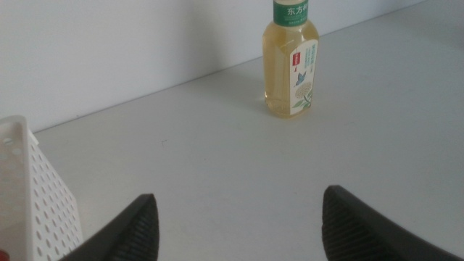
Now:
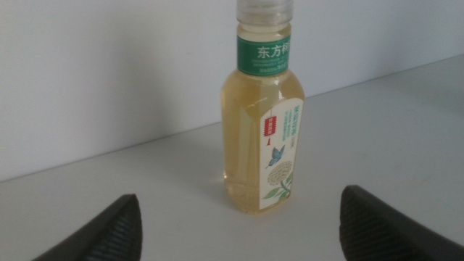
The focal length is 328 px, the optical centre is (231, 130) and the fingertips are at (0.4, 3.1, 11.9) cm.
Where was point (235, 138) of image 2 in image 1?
[273, 68]
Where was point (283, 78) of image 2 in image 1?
[304, 26]
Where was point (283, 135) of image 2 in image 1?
[304, 65]
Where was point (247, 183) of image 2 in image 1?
[281, 99]
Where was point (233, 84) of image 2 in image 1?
[271, 32]
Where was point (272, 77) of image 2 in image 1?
[297, 27]
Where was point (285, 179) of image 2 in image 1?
[307, 94]
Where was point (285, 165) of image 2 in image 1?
[306, 85]
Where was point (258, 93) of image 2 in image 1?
[287, 38]
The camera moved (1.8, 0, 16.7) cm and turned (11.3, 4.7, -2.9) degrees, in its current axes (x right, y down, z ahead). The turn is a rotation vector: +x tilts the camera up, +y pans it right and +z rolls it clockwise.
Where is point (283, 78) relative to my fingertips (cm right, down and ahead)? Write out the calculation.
Same point in image 1: (304, 26)
Lens distortion: small
Without the rotation = (304, 26) rotated by (-11.3, -4.7, 2.9) degrees = (277, 98)
Disparity in y = 98 - 78 = 20 px
Pixels from centre = 98 - 130 = -32 px
Depth = (focal length * move down - pixels from centre * move ahead) / disparity = (328 * 0 - (-32) * 16.7) / 20 = (0 - (-534.4)) / 20 = 534.4 / 20 = 26.7 cm
Right of the camera = (x - centre x) * depth / focal length = (283 - 231) * 26.7 / 328 = 4.2 cm
Down from the camera = (y - centre y) * depth / focal length = (78 - 130) * 26.7 / 328 = -4.2 cm
Offset = (right, down, depth) - fingertips = (4.2, -4.2, 26.7) - (0.4, 3.1, 11.9) = (3.8, -7.3, 14.8) cm
Between the fingers? no
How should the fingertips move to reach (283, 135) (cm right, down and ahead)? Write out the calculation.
Same point in image 1: (304, 65)
Lens distortion: small
Without the rotation = (304, 65) rotated by (-11.3, -4.7, 2.9) degrees = (277, 134)
Disparity in x = 277 - 283 = -6 px, too small to triangulate
Depth by eye ~ 28.2 cm
Right of the camera = (x - centre x) * depth / focal length = (283 - 231) * 28.2 / 328 = 4.5 cm
Down from the camera = (y - centre y) * depth / focal length = (135 - 130) * 28.2 / 328 = 0.4 cm
Offset = (right, down, depth) - fingertips = (4.5, 0.4, 28.2) - (0.4, 3.1, 11.9) = (4.1, -2.7, 16.3) cm
Between the fingers? no
